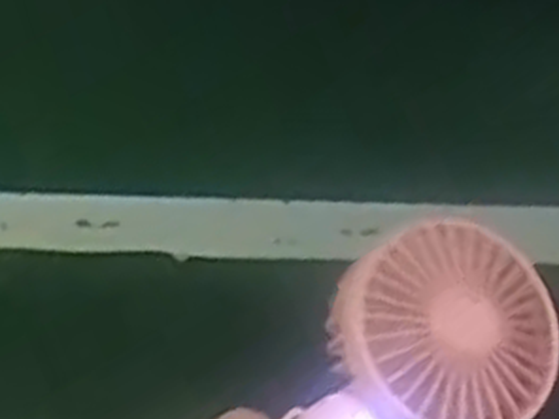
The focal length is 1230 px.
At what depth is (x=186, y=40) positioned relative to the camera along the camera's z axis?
99.7cm

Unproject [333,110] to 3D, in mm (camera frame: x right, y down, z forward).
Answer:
(42, -78, 1001)

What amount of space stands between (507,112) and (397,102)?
95 mm

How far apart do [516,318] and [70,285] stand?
0.202 m

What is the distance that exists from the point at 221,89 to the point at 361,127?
0.116m

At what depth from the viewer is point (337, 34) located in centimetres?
96.0

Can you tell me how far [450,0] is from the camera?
3.020ft

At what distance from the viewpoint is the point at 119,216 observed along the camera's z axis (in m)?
0.611

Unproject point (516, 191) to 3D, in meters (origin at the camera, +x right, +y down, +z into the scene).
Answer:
(0.176, -0.013, 0.930)

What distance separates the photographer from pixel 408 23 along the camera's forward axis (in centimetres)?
94.5

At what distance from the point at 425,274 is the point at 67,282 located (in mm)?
176

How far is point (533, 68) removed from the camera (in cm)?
89.3

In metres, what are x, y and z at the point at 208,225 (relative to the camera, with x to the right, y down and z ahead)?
(-0.035, 0.008, 0.615)

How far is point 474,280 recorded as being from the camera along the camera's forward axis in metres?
0.493

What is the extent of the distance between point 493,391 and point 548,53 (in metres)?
0.472

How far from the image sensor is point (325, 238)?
61.4 centimetres

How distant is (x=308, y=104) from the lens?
3.281 feet
